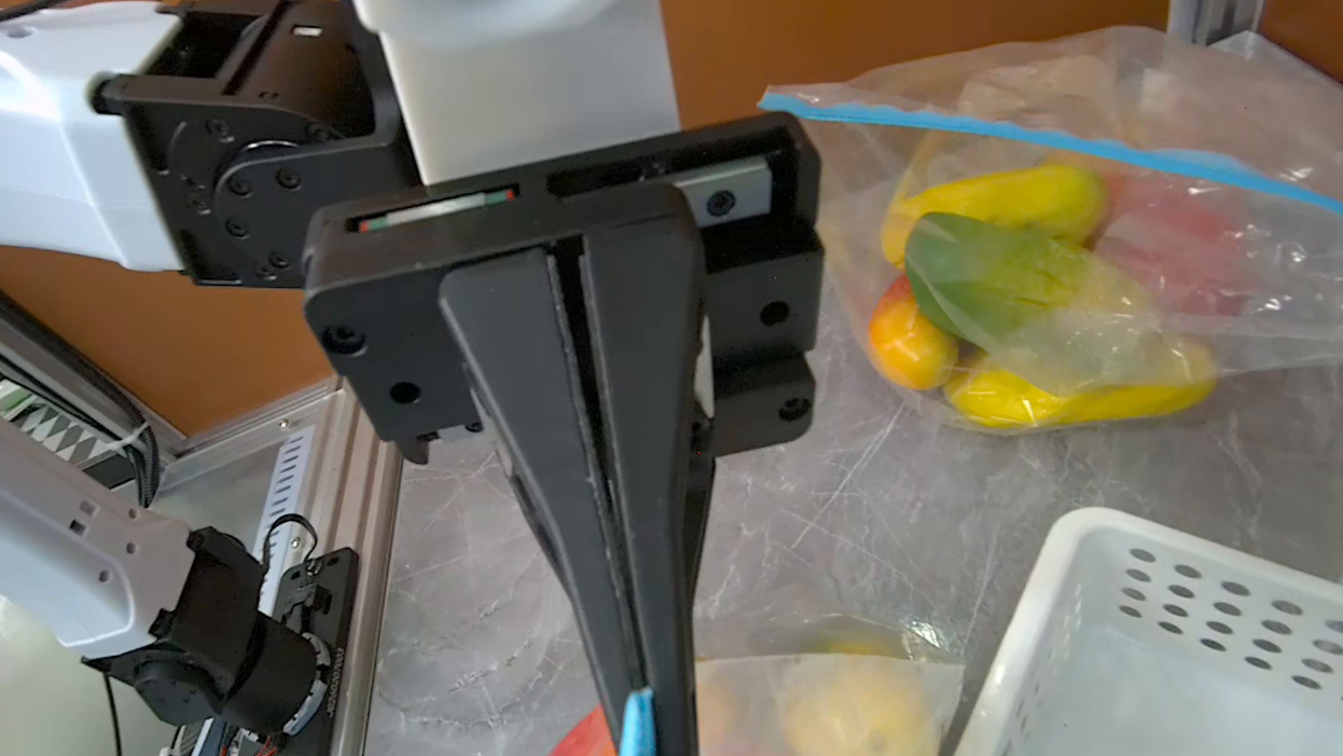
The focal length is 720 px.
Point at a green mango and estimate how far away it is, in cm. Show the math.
Pixel: (986, 273)
Edges: (905, 270), (1072, 298)
Size in the image = √((1072 − 905)² + (298 − 270)²) = 169 px
Actual size ≈ 7.7 cm
Depth = focal length × actual size / size in the image = 720 × 7.7 / 169 = 32.8 cm
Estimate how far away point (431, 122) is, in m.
0.143
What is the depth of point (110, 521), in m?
0.381
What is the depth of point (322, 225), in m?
0.146
